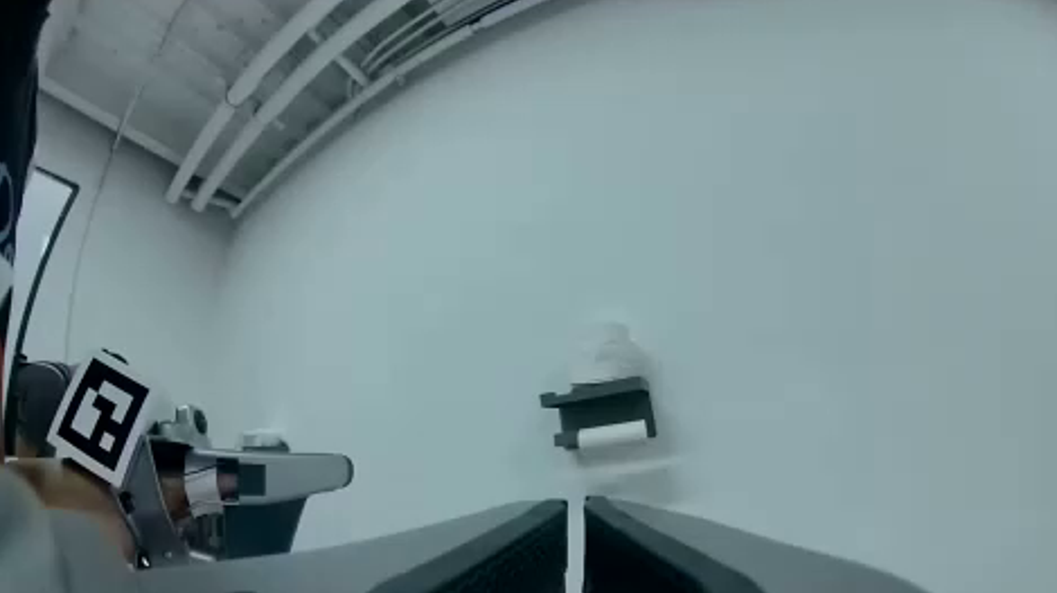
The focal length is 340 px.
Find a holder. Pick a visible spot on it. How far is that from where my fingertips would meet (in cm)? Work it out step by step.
Where the fingertips would meet: at (548, 484), depth ≈ 10.7 cm
Holder: at (596, 413), depth ≈ 58.4 cm
Forward = object depth − fingertip depth = 58.4 − 10.7 = 47.7 cm
Right of the fingertips ≈ 5.3 cm
Down from the fingertips ≈ 10.3 cm
Straight-line distance = √(forward² + right² + down²) = √(47.7² + 5.3² + 10.3²) = 49.1 cm
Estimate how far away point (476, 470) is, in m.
0.636
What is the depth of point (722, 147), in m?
0.641
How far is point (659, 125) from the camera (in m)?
0.706
